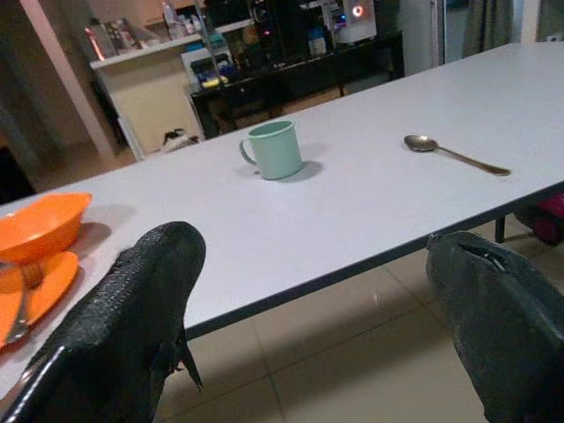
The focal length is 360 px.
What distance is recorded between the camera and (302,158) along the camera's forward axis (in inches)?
26.26

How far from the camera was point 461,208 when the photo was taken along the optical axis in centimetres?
41.3

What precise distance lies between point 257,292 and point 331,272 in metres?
0.078

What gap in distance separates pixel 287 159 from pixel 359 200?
0.533 feet

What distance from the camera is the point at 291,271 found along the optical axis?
38.6 cm

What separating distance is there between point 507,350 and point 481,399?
0.017 meters

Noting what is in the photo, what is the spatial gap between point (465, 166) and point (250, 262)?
0.322m

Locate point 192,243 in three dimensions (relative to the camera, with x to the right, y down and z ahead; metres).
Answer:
(-0.025, 0.008, 0.096)

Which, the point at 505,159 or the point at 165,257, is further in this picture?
the point at 505,159

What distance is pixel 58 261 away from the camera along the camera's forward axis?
498 mm

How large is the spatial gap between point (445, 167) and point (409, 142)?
96 millimetres

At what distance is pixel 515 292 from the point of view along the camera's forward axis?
0.220ft

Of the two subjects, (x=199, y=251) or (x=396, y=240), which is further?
(x=396, y=240)

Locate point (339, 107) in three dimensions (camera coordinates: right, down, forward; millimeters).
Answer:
(139, -268, 920)

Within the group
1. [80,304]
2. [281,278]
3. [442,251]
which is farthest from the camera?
[281,278]

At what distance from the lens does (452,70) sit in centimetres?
98.2

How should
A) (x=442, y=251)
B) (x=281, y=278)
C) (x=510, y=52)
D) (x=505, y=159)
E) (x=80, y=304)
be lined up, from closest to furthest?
(x=80, y=304)
(x=442, y=251)
(x=281, y=278)
(x=505, y=159)
(x=510, y=52)

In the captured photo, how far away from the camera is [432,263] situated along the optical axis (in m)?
0.099

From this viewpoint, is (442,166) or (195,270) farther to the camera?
(442,166)

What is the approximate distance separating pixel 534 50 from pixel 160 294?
1.216m

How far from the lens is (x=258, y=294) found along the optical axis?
0.362 meters

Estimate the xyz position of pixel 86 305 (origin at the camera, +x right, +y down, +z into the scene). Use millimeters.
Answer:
(-34, 16, 62)

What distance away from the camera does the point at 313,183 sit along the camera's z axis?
56.2 centimetres
